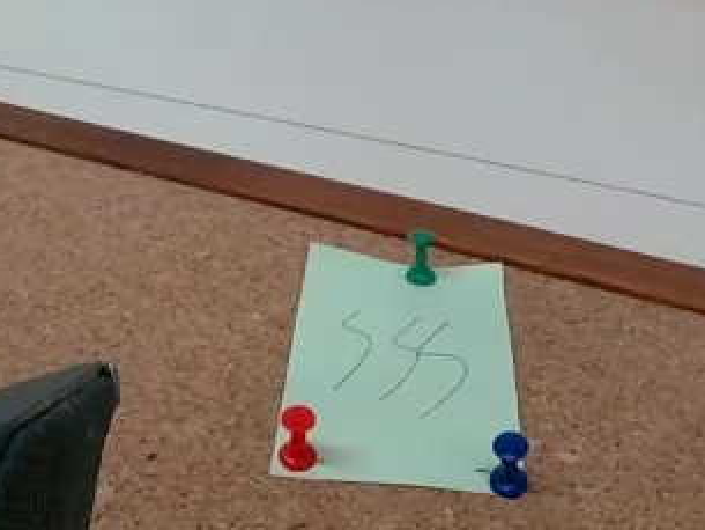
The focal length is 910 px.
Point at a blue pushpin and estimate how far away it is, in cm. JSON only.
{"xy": [509, 480], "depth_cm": 17.7}
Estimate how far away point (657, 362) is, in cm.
21.1
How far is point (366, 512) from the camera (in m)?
0.172
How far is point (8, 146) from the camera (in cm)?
28.2
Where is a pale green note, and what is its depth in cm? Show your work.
Pixel: (401, 366)
Opposite edges: (290, 359), (513, 385)
Apparent size = √((513 − 290)² + (385 − 359)²) = 225 px
Actual size ≈ 5.0 cm
Distance = focal length × actual size / apparent size = 910 × 5.0 / 225 = 20.2 cm
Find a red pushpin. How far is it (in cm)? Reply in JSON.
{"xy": [299, 457], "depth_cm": 18.2}
